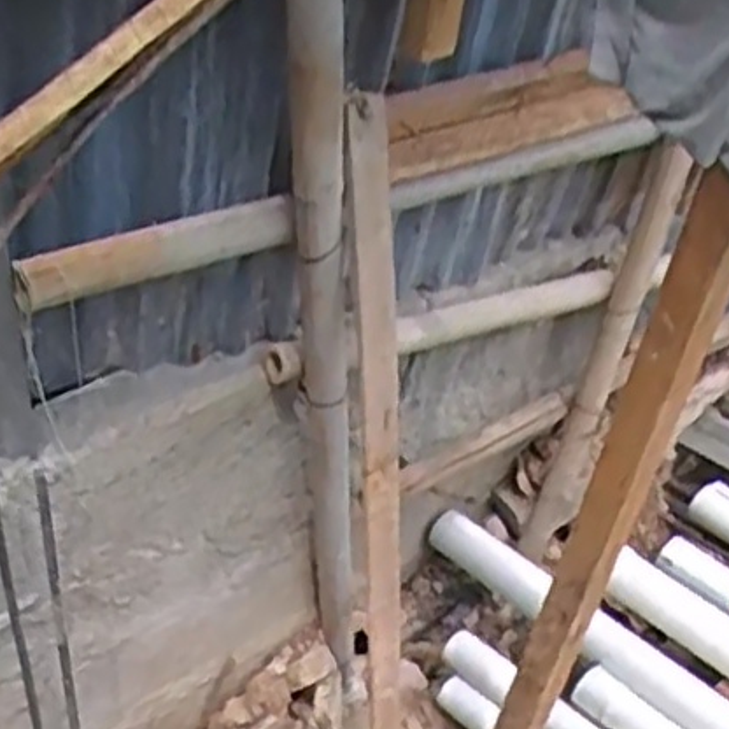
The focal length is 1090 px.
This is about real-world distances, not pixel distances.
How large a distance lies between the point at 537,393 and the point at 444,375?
0.846 feet

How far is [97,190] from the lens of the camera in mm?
1135

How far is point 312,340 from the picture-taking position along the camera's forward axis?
4.622 ft

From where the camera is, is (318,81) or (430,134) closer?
(318,81)

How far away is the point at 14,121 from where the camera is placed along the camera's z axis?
2.808 ft

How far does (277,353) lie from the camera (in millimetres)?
1418

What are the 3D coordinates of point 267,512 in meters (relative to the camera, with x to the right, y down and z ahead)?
(-0.144, 0.219, 1.592)

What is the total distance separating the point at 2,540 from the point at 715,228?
2.758 ft

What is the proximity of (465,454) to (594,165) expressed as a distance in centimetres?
47.4

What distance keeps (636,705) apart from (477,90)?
97.9cm

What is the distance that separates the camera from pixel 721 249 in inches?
37.61

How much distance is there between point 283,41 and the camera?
1.106 meters

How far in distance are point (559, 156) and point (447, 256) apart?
19.3cm

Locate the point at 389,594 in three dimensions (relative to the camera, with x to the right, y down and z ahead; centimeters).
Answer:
(3.4, 30.7, 143.6)

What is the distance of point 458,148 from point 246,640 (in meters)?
0.854

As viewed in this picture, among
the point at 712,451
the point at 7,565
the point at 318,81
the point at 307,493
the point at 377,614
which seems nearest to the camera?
the point at 318,81

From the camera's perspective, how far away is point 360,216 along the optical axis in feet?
4.060

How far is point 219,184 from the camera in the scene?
48.61 inches

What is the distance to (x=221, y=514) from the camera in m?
1.522

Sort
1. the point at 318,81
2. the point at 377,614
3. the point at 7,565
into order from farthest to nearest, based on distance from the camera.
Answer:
1. the point at 377,614
2. the point at 7,565
3. the point at 318,81

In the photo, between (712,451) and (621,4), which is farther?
(712,451)

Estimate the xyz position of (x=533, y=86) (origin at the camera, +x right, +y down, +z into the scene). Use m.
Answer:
(0.197, -0.325, 1.341)

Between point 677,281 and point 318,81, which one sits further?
point 318,81
